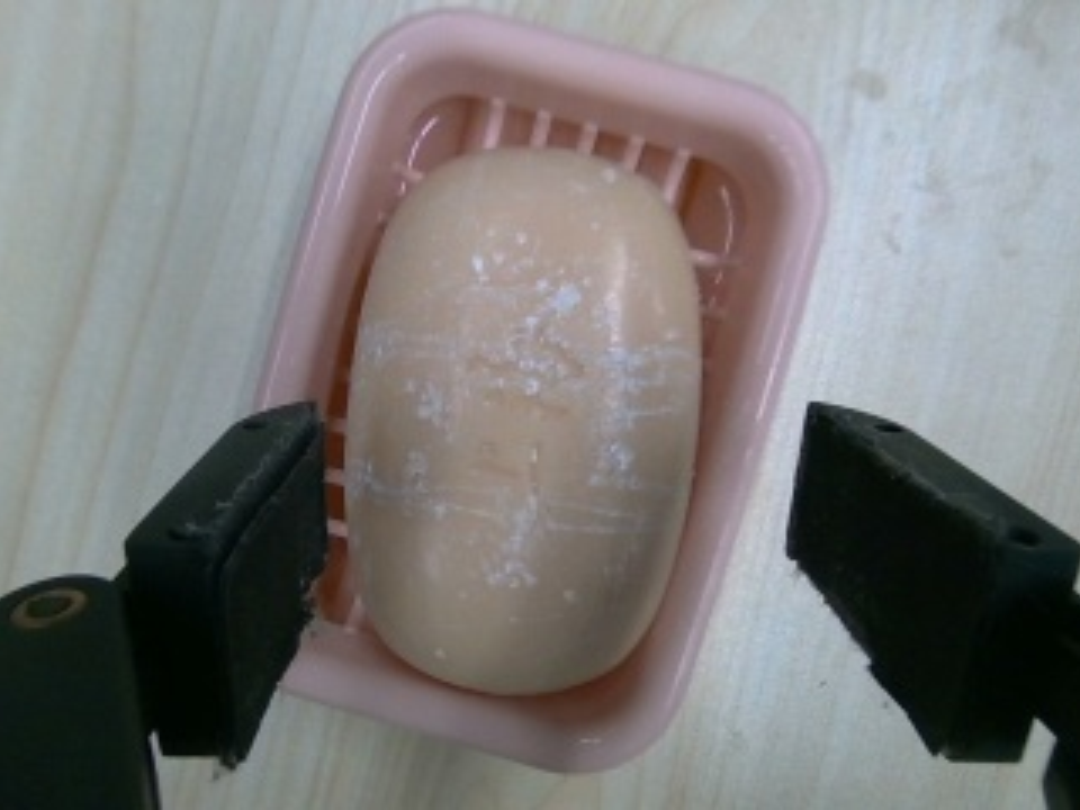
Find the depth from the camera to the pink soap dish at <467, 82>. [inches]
5.3 inches
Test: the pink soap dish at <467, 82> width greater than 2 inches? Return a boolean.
True
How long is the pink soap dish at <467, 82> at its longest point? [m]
0.123 meters
